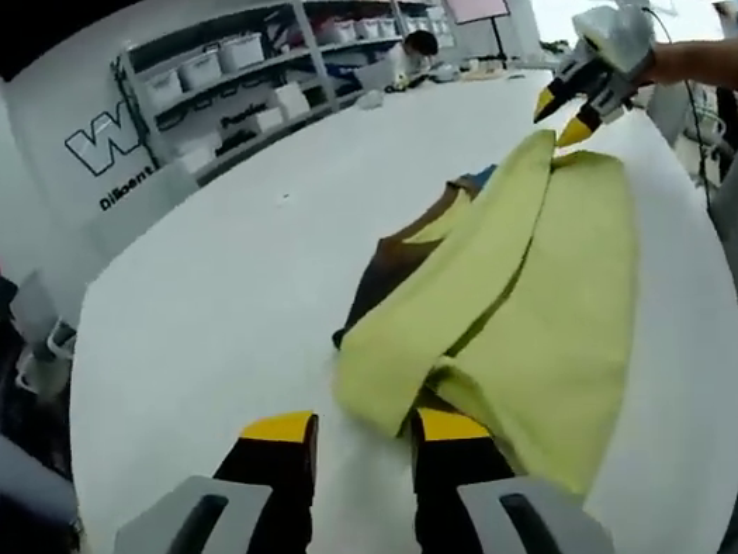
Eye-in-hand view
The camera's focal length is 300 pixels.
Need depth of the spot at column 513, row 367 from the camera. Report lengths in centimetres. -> 14.0
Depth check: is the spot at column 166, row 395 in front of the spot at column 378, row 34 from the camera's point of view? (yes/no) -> Yes
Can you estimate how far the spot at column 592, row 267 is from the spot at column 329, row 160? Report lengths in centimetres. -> 49.8
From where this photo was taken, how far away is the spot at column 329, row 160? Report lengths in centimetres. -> 55.0
